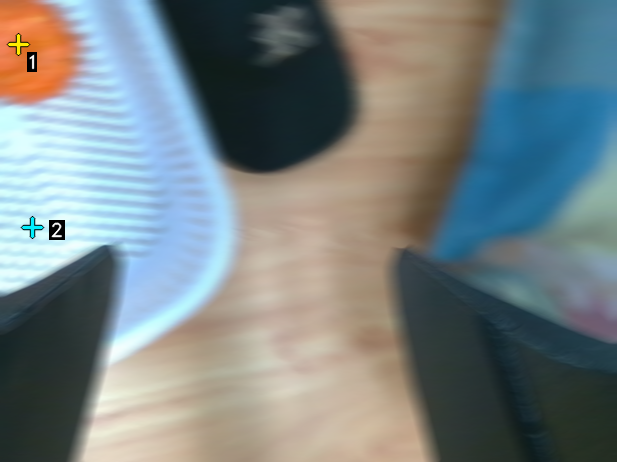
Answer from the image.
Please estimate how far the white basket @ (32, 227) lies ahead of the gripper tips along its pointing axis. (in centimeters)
14.8 centimeters

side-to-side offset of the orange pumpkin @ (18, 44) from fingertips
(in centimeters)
left: 16.8 centimeters

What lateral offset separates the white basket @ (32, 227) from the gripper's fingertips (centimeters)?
left: 18.2 centimeters

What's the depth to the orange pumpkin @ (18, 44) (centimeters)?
33.4 centimeters

